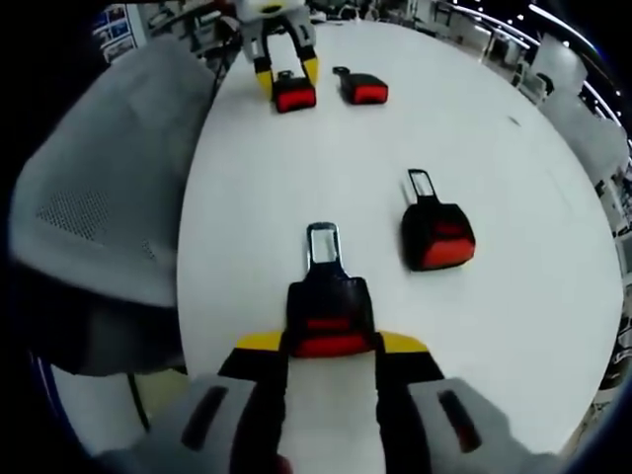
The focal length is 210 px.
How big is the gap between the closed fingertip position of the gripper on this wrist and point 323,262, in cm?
5.0

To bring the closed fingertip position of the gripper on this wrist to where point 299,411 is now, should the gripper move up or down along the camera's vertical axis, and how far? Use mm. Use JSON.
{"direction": "down", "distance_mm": 53}

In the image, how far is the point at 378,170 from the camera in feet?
0.597

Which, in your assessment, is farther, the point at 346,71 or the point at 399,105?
the point at 346,71

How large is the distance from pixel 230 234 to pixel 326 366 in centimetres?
12.4

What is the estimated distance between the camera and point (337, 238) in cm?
15.0

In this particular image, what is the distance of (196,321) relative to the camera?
0.429 ft

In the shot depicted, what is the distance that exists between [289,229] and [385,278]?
81mm

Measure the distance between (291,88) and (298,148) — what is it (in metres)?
0.093

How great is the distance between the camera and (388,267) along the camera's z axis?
0.146 meters

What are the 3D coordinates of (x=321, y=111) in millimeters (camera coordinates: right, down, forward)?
(-2, -163, 225)

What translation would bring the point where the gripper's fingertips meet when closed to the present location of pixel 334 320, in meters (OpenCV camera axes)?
(0.003, -0.017, -0.014)

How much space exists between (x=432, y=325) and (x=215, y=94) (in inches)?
19.21

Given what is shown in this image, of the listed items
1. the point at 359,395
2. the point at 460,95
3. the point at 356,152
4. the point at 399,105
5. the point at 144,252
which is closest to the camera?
the point at 359,395

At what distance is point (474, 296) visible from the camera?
0.435ft

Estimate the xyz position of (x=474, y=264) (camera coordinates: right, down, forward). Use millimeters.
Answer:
(130, 19, 143)

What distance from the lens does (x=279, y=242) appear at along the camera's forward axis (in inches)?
6.12

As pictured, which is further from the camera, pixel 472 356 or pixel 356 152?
pixel 356 152

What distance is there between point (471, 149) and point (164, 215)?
36.8cm

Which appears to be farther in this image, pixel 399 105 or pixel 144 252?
pixel 399 105

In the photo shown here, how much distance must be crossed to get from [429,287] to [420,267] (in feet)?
0.069

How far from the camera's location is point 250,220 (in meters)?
0.164

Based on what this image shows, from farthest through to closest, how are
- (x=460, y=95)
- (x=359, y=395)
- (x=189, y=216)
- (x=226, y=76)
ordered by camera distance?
(x=226, y=76) > (x=460, y=95) > (x=189, y=216) > (x=359, y=395)

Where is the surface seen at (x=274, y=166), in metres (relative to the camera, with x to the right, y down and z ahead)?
(-0.046, -0.072, 0.187)

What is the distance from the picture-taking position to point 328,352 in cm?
10.7

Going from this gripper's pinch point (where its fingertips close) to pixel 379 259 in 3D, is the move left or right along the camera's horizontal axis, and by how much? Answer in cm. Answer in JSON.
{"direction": "right", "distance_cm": 3.8}

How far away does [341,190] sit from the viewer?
0.569ft
